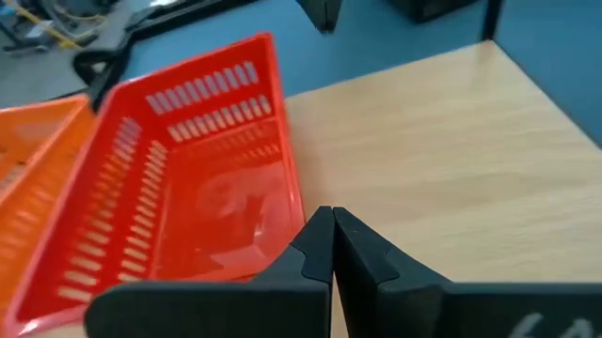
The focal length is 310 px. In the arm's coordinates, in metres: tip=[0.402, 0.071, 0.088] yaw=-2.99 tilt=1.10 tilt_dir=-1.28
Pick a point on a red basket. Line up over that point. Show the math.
Red basket: at (181, 210)
Spot straight below the gripper: (354, 279)
Offset right in the picture ≈ -0.116 m
Offset up in the picture ≈ 0.063 m
Picture right, in the arm's axes = (cos(yaw), sin(yaw)) = (cos(-2.99), sin(-2.99)) = (-0.989, -0.151)
Picture up, in the arm's axes = (-sin(yaw), cos(yaw)) = (0.151, -0.989)
Move = offset right × picture right + offset up × picture up = -0.116 × (-0.989, -0.151) + 0.063 × (0.151, -0.989) = (0.124, -0.045) m
Goal = tip + move = (0.402, 0.071) + (0.124, -0.045) = (0.526, 0.026) m
Distance to move = √(0.124² + (-0.045)²) = 0.132 m
Lined up to begin with (within 0.02 m)? 0.132 ≥ 0.02, so no
